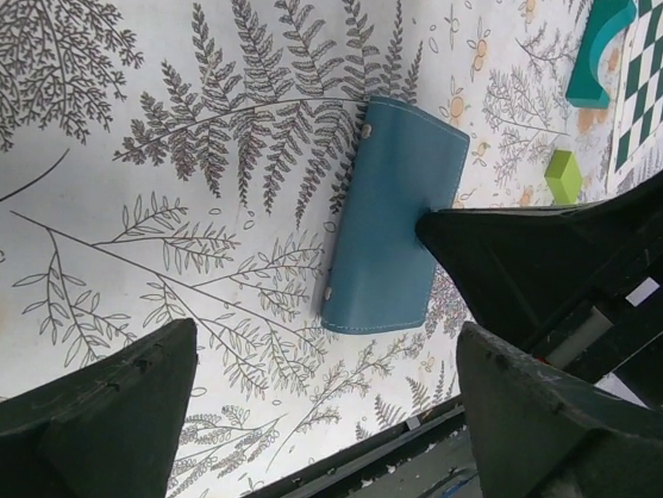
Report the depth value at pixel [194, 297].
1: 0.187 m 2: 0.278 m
1
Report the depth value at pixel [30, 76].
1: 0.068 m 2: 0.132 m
2
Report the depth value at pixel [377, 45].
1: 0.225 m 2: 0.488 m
1
